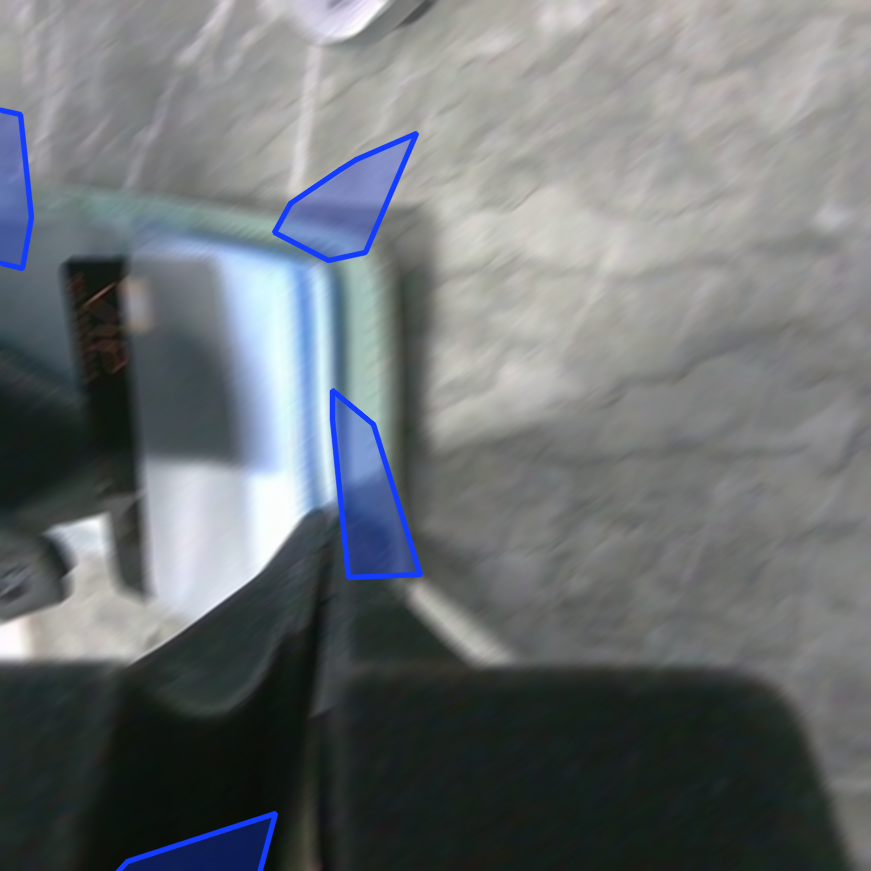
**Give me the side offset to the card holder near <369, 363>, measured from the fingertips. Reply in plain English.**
Should be 0.7 centimeters to the right.

